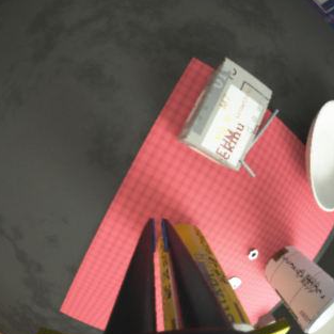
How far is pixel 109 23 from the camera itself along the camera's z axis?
0.505ft

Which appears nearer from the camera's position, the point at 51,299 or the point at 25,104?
the point at 25,104

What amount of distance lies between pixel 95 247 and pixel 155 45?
0.235 meters

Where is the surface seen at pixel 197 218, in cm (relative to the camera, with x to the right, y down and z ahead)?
(3.4, 5.5, 19.0)

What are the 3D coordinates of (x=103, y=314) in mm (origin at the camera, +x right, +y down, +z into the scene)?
(-92, 226, 200)

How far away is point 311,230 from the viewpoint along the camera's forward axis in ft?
0.707

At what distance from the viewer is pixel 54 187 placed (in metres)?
0.172

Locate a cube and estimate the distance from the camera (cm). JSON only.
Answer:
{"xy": [266, 319], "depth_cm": 22.3}

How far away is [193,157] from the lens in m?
0.181

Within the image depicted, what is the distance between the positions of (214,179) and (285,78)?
0.165 meters

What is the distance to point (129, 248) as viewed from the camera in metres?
0.188

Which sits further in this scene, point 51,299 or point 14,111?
point 51,299

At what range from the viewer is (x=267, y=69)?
0.584 feet

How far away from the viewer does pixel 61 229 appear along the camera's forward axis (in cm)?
17.9

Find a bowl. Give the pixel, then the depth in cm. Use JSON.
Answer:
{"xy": [332, 156], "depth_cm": 19.8}

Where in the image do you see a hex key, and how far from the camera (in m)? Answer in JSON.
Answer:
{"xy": [258, 135], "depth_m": 0.181}

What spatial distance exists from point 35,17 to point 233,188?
1.102ft

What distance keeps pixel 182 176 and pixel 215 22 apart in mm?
188

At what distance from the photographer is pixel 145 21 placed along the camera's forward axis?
0.519ft

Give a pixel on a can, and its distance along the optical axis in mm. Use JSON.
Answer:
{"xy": [303, 288], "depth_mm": 132}

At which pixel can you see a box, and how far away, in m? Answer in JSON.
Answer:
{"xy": [226, 115], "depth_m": 0.136}
